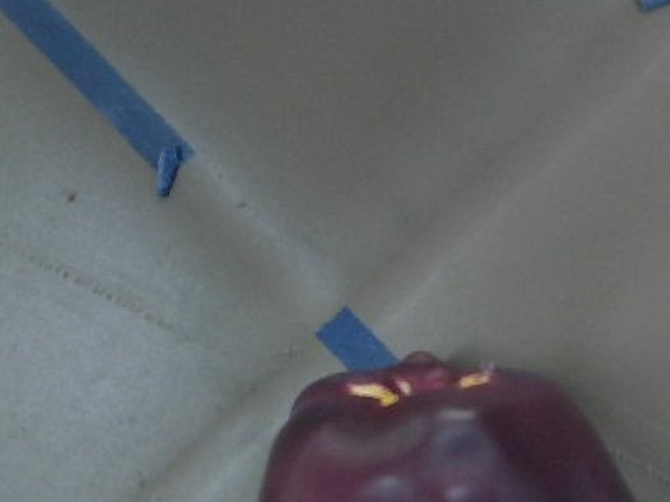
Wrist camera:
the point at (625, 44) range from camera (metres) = 0.175
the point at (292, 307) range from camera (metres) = 0.184
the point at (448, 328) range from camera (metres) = 0.178
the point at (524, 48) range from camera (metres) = 0.179
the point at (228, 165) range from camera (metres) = 0.189
